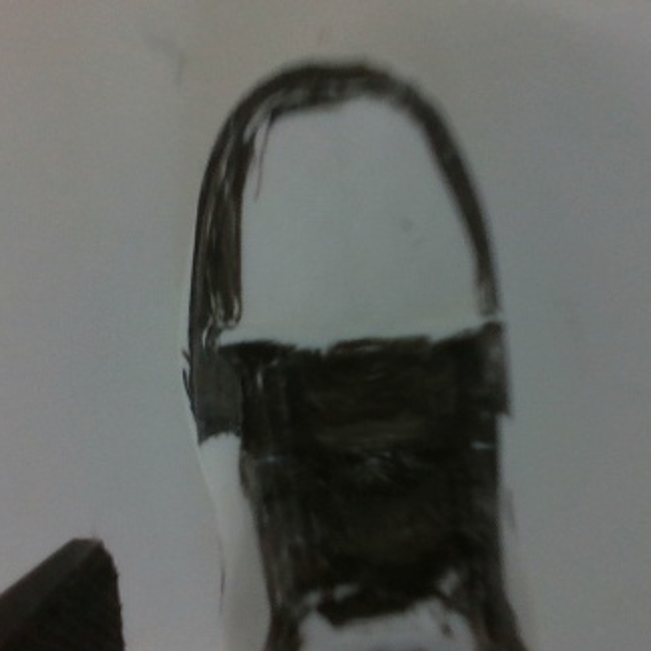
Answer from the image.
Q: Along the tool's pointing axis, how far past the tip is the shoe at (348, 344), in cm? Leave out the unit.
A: 2.1
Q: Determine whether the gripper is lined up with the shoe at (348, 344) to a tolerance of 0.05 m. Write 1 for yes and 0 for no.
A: 1
